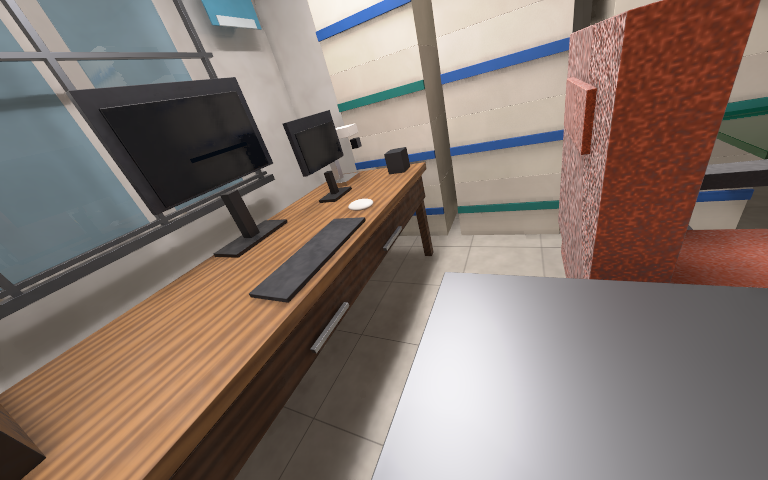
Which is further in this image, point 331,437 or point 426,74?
point 426,74

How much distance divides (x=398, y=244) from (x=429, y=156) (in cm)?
82.9

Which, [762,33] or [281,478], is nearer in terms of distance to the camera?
[281,478]

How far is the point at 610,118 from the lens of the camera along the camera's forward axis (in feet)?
1.358

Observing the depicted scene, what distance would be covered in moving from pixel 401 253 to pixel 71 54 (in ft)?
7.776

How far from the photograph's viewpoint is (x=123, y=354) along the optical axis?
32.35 inches

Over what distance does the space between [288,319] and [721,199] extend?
2.398 meters

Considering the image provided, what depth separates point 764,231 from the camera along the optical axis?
2.711ft

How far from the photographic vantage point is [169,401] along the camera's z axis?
0.622 meters

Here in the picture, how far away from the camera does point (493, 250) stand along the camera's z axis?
6.741 feet

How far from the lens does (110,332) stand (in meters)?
0.953

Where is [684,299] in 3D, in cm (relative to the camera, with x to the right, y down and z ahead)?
(34.5, 6.8, 30.9)

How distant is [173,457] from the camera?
527 mm

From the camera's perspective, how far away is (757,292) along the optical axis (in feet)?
0.968

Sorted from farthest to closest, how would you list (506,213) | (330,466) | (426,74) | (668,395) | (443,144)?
(443,144), (506,213), (426,74), (330,466), (668,395)

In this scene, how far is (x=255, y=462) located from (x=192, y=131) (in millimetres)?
1442

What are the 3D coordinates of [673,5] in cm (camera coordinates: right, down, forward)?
(35.4, -28.7, 32.9)

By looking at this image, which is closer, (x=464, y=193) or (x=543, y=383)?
(x=543, y=383)

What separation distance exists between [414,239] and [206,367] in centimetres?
198.4

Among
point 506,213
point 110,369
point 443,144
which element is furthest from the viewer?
point 443,144

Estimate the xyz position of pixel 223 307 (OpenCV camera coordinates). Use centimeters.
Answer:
(-54.3, 22.9, 91.2)

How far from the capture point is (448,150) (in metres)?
2.450

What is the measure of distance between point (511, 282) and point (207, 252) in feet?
8.675
